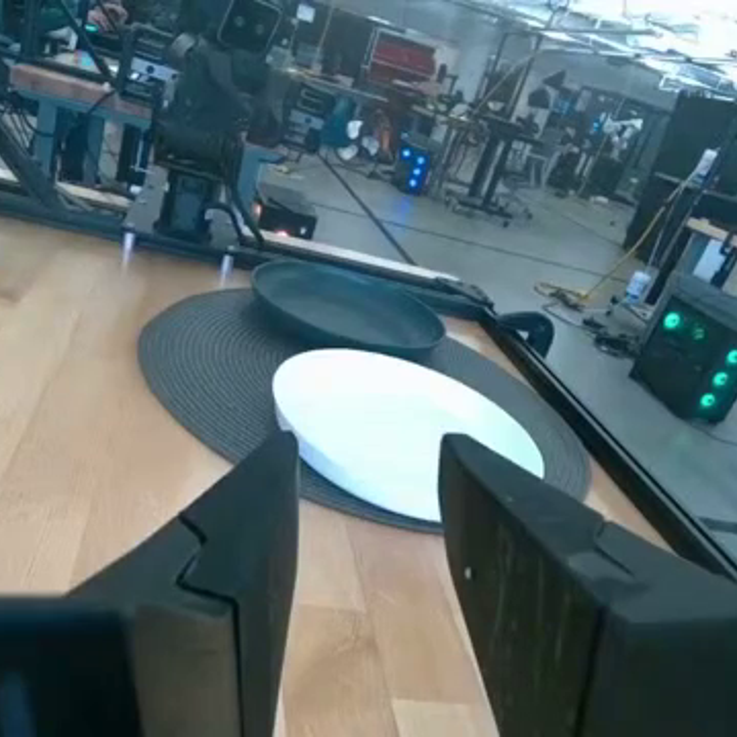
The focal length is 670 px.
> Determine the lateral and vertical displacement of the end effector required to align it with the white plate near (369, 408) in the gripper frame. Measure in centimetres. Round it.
4 centimetres right and 15 centimetres down.
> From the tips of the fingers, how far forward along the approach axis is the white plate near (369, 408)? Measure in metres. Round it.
0.36 metres.
